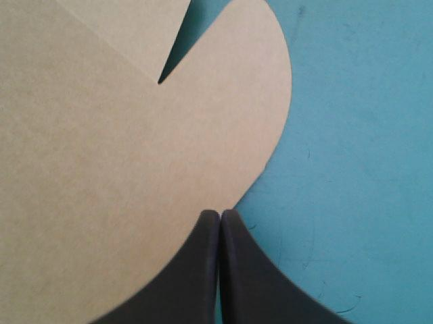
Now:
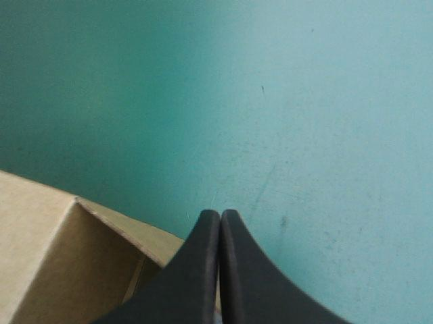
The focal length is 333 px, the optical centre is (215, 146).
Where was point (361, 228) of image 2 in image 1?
[382, 19]
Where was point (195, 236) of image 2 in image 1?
on the gripper
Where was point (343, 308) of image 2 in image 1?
[352, 95]
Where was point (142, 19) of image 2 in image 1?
out of view
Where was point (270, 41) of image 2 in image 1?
out of view
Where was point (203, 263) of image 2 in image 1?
on the gripper
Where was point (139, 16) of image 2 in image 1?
out of view
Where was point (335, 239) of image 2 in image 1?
[352, 29]
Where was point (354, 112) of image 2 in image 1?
out of view
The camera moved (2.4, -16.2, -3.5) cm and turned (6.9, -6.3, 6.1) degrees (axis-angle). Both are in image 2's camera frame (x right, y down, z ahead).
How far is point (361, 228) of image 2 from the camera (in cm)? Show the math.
Match in image 1: (382, 19)
Lens distortion: small
Without the rotation = (382, 19) rotated by (-6.9, 6.3, -6.1) degrees = (409, 38)
Disparity in y = 38 - 228 = -190 px
Pixels from centre = 38 - 146 = -108 px
Depth = (focal length · move down - pixels from centre · move ahead) / disparity = (333 · (-16.2) - (-108) · (-3.5)) / (-190) = (-5394.6 - 378) / (-190) = -5772.6 / (-190) = 30.4 cm
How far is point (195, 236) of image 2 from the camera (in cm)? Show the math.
Match in image 1: it moves with the camera, so can't triangulate
Depth ≈ 9.7 cm
